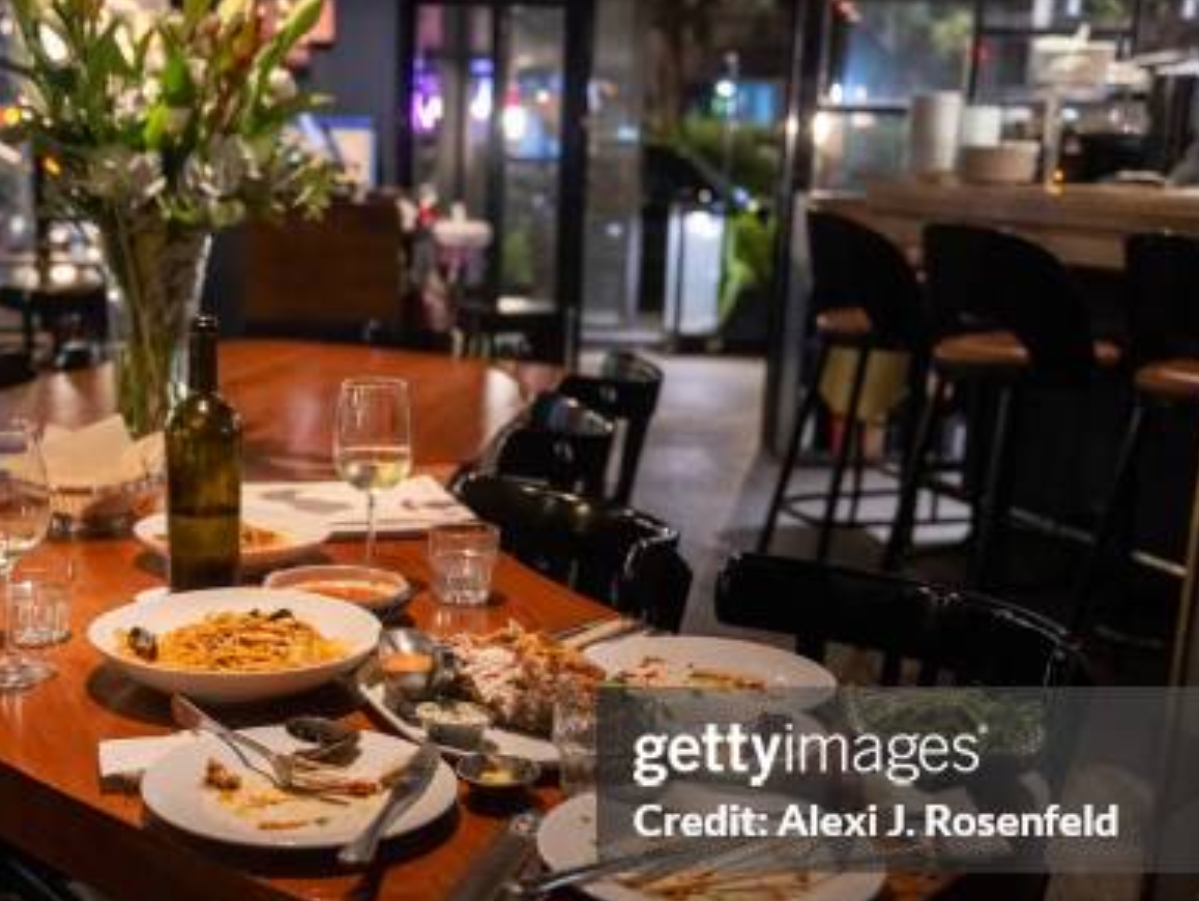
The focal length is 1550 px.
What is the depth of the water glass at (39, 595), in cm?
163.0
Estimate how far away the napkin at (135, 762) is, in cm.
129.3
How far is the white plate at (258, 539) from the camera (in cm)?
197.9
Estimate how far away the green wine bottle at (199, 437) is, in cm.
175.7
